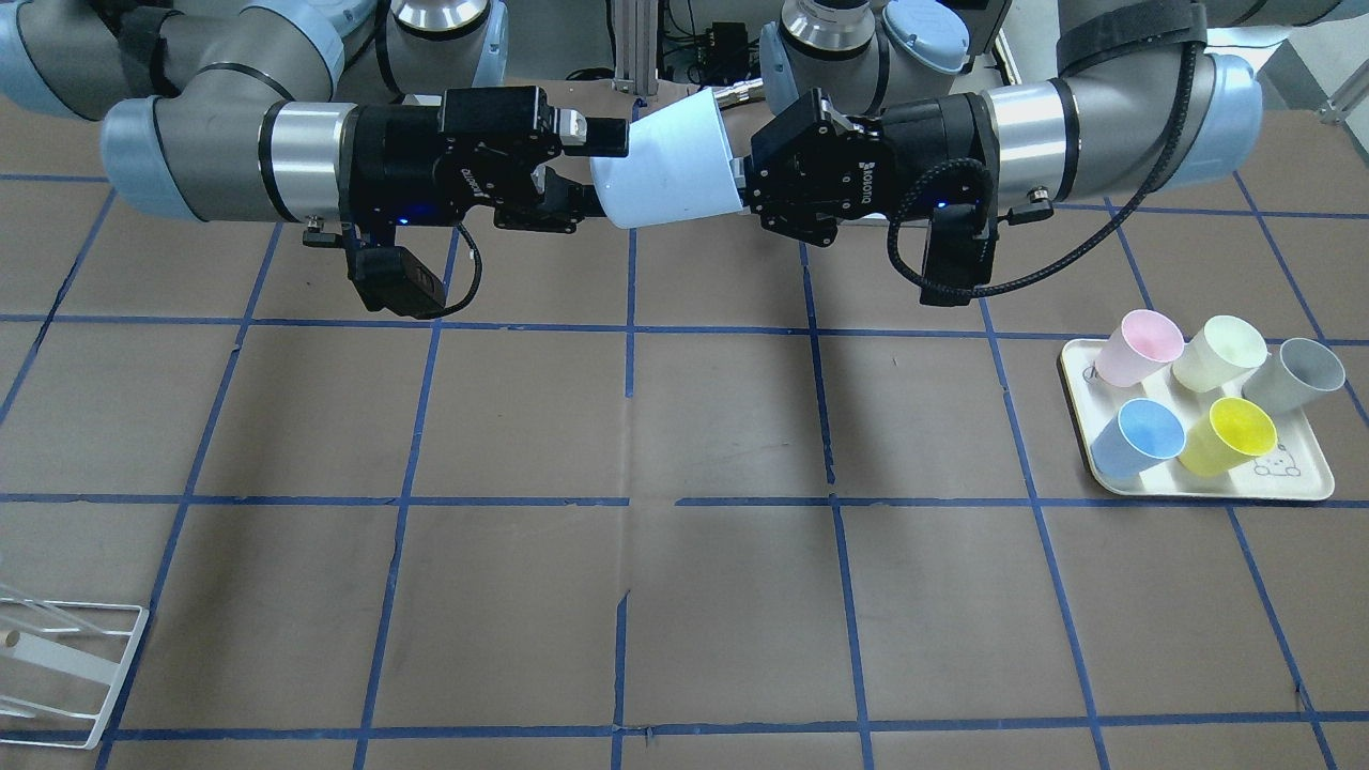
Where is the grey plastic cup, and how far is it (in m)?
(1287, 379), 0.898 m
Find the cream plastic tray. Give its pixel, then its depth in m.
(1158, 434), 0.870 m
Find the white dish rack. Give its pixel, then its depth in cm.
(25, 647), 61.9 cm
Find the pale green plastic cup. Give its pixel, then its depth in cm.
(1226, 347), 94.0 cm
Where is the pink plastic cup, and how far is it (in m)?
(1144, 342), 0.941 m
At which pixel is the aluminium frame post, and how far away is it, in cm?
(636, 21), 109.2 cm
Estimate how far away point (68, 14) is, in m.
0.503
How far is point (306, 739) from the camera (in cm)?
71.6
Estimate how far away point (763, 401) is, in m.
0.927
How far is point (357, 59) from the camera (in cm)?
91.4
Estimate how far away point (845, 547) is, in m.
0.837
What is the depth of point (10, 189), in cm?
103.7
